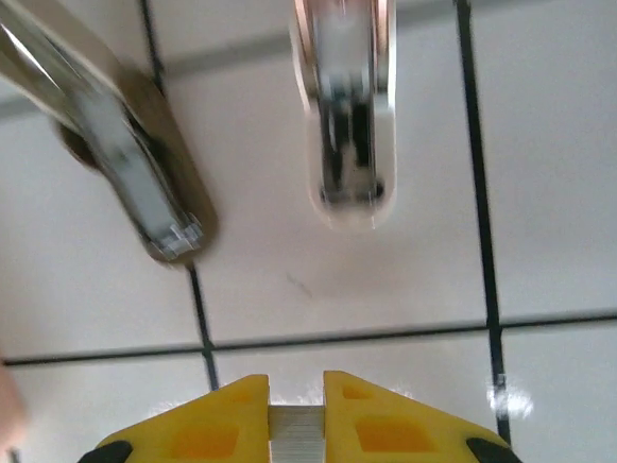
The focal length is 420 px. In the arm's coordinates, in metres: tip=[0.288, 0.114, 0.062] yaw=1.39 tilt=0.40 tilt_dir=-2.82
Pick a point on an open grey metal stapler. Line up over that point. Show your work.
Open grey metal stapler: at (143, 190)
Where the gripper would land: (295, 397)
Offset right in the picture ~ -0.054 m
Offset up in the picture ~ 0.047 m
Picture right, in the arm's axes = (cos(yaw), sin(yaw)) = (cos(1.39), sin(1.39)) = (0.180, 0.984)
Picture up, in the arm's axes = (-sin(yaw), cos(yaw)) = (-0.984, 0.180)
Move = offset right * picture right + offset up * picture up = -0.054 * (0.180, 0.984) + 0.047 * (-0.984, 0.180) = (-0.056, -0.045) m
Goal = tip + move = (0.288, 0.114) + (-0.056, -0.045) = (0.232, 0.069) m
Length of the move = sqrt((-0.056)**2 + (-0.045)**2) = 0.072 m
Lined up already (within 0.02 m)? 0.072 >= 0.02, so no
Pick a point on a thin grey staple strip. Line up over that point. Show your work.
Thin grey staple strip: at (297, 448)
Where the gripper would land: (295, 397)
Offset right in the picture ~ 0.001 m
Offset up in the picture ~ -0.008 m
Picture right, in the arm's axes = (cos(yaw), sin(yaw)) = (cos(1.39), sin(1.39)) = (0.180, 0.984)
Picture up, in the arm's axes = (-sin(yaw), cos(yaw)) = (-0.984, 0.180)
Move = offset right * picture right + offset up * picture up = 0.001 * (0.180, 0.984) + (-0.008) * (-0.984, 0.180) = (0.008, 0.000) m
Goal = tip + move = (0.288, 0.114) + (0.008, 0.000) = (0.296, 0.114) m
Length of the move = sqrt(0.008**2 + 0.000**2) = 0.008 m
Lined up already (within 0.02 m)? 0.008 < 0.02, so yes
